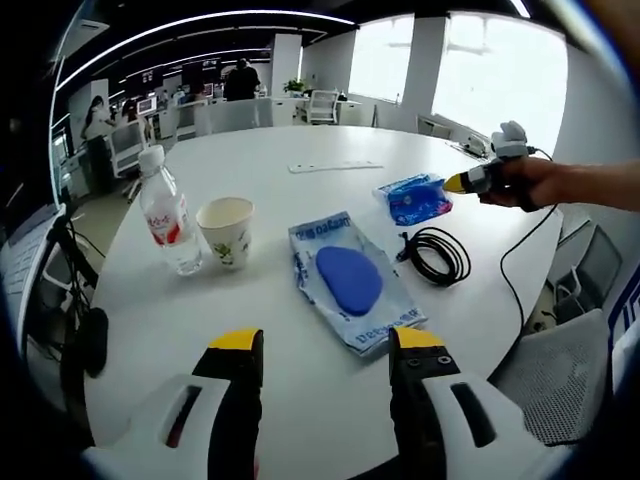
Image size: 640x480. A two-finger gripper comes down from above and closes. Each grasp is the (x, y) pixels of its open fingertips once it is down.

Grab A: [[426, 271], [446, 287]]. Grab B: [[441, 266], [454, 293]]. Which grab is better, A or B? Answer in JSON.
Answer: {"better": "B", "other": "finger_hits_object"}

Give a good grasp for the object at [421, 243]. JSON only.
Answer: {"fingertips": [[443, 264], [469, 281]]}

